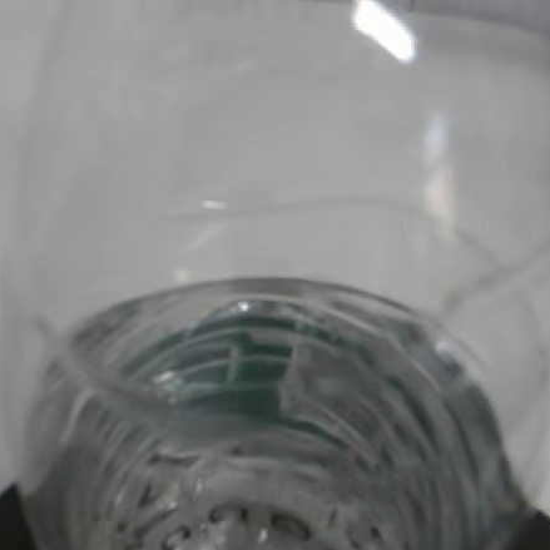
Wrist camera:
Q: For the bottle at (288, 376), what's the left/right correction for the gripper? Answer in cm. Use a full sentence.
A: Measured left/right from the fingertips, the bottle at (288, 376) sits 1.2 cm to the right.
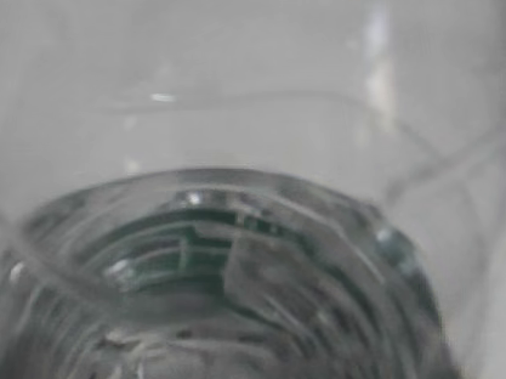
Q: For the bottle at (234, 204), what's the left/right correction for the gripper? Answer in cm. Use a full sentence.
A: Measured left/right from the fingertips, the bottle at (234, 204) sits 1.4 cm to the right.
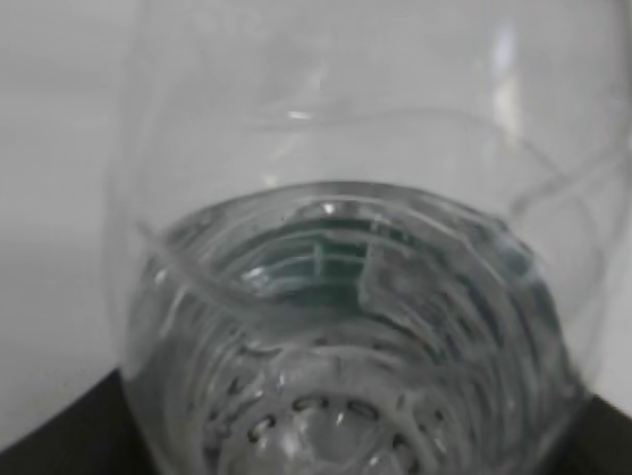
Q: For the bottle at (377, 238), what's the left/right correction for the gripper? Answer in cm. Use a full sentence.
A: Measured left/right from the fingertips, the bottle at (377, 238) sits 1.6 cm to the right.
